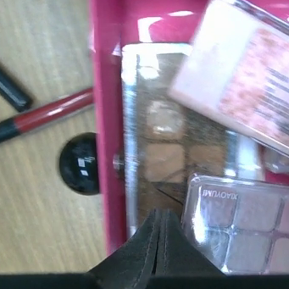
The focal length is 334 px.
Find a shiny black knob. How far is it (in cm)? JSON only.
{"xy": [79, 164], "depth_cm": 15.3}
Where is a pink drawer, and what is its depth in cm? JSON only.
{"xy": [107, 94], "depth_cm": 13.7}
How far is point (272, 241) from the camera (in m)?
0.152
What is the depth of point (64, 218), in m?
0.246
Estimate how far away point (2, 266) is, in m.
0.253
